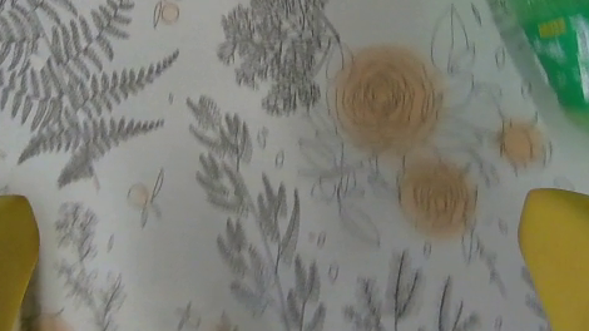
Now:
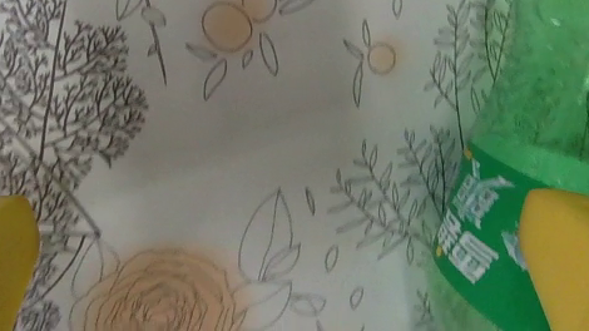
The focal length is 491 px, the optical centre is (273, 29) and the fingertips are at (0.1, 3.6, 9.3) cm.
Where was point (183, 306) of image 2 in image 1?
[397, 89]
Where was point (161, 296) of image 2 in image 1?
[382, 81]
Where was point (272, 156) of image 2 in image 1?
out of view
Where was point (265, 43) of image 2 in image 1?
out of view
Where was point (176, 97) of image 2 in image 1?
out of view
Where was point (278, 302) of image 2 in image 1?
[465, 89]
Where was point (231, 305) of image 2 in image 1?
[430, 89]
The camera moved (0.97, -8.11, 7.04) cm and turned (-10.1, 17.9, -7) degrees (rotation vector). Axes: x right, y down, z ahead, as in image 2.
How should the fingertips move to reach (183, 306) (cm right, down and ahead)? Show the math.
Same point in image 1: (397, 89)
Lens distortion: small
Without the rotation = (397, 89) rotated by (10.1, -17.9, 7) degrees = (238, 6)
Disparity in y = 6 − 306 = -300 px
Pixels from centre = 6 − 29 = -23 px
Depth = (focal length × move down − pixels from centre × move ahead) ÷ disparity = (491 × (-8.11) − (-23) × 7.04) ÷ (-300) = (-3982.01 − (-161.92)) ÷ (-300) = -3820.09 ÷ (-300) = 12.7 cm
Right of the camera = (x − centre x) × depth ÷ focal length = (183 − 273) × 12.7 ÷ 491 = -2.3 cm
Down from the camera = (y − centre y) × depth ÷ focal length = (306 − 29) × 12.7 ÷ 491 = 7.2 cm
From the fingertips = (right, down, depth) − fingertips = (-2.3, 7.2, 12.7) − (0.1, 3.6, 9.3) = (-2.4, 3.6, 3.4) cm
Is that point where the fingertips would close? no
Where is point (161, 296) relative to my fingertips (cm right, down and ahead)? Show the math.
Same point in image 1: (382, 81)
Lens distortion: small
Without the rotation = (382, 81) rotated by (10.1, -17.9, 7) degrees = (225, -3)
Disparity in y = -3 − 296 = -299 px
Pixels from centre = -3 − 29 = -32 px
Depth = (focal length × move down − pixels from centre × move ahead) ÷ disparity = (491 × (-8.11) − (-32) × 7.04) ÷ (-299) = (-3982.01 − (-225.28)) ÷ (-299) = -3756.73 ÷ (-299) = 12.6 cm
Right of the camera = (x − centre x) × depth ÷ focal length = (161 − 273) × 12.6 ÷ 491 = -2.9 cm
Down from the camera = (y − centre y) × depth ÷ focal length = (296 − 29) × 12.6 ÷ 491 = 6.9 cm
From the fingertips = (right, down, depth) − fingertips = (-2.9, 6.9, 12.6) − (0.1, 3.6, 9.3) = (-3.0, 3.3, 3.3) cm
Is that point where the fingertips would close? no
